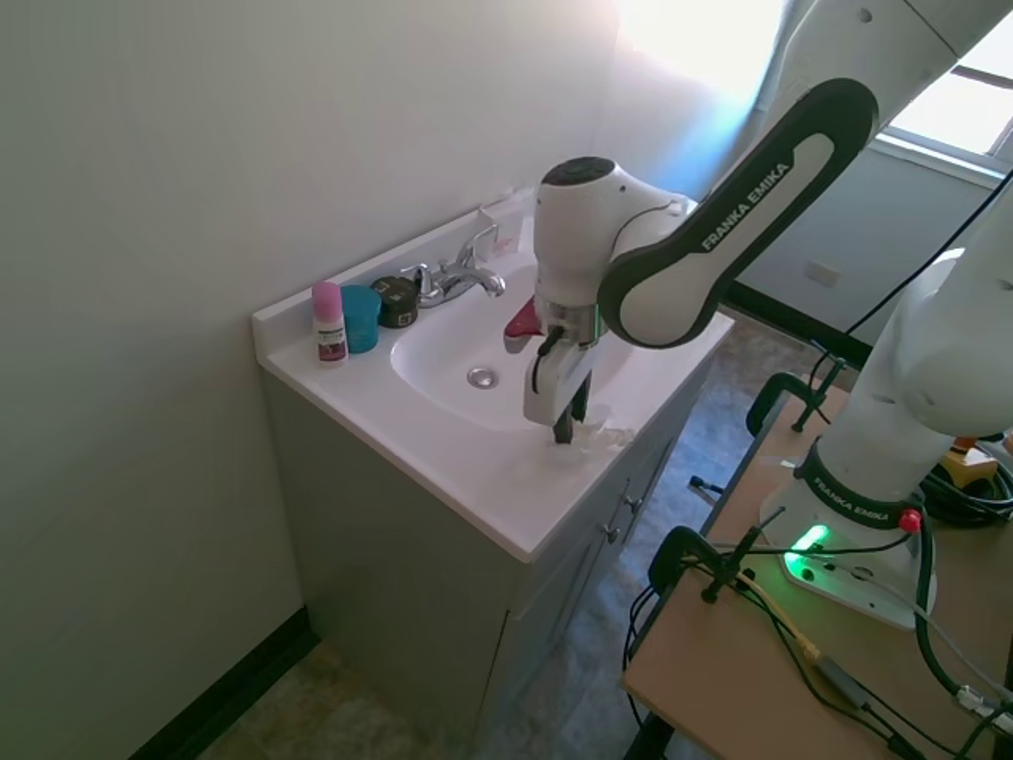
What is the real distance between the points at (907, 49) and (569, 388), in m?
0.41
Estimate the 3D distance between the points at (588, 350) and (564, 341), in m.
0.06
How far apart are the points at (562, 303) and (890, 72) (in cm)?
32.7
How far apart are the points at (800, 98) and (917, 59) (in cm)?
8.0
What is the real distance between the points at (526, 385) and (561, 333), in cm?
6.7
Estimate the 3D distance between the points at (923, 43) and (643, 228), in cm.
23.5
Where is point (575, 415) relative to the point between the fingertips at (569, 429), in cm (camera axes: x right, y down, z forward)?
0.9, -1.8, 0.8
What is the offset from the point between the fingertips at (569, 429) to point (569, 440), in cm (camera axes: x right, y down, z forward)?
-0.3, 1.2, -2.7
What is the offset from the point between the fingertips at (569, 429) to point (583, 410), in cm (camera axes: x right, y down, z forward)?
1.8, -2.5, -0.5
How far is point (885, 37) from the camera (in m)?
0.43
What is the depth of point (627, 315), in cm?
54.2
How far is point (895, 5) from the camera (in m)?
0.43
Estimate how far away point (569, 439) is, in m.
0.79
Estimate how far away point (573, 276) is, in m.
0.62
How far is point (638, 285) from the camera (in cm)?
52.6
